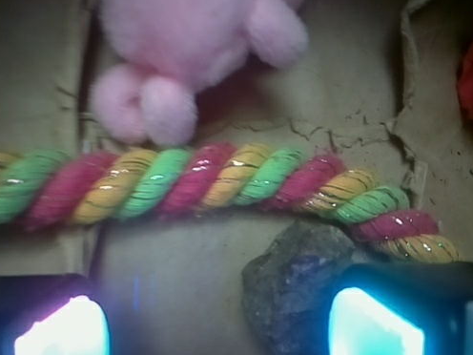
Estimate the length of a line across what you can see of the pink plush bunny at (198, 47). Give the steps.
Physical size ≈ 4.5 cm
Endpoints: (113, 47), (305, 47)
Size in pixels = 305 - 113 = 192 px
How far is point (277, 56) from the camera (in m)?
0.072
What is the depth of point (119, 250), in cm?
8.8
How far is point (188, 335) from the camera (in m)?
0.089
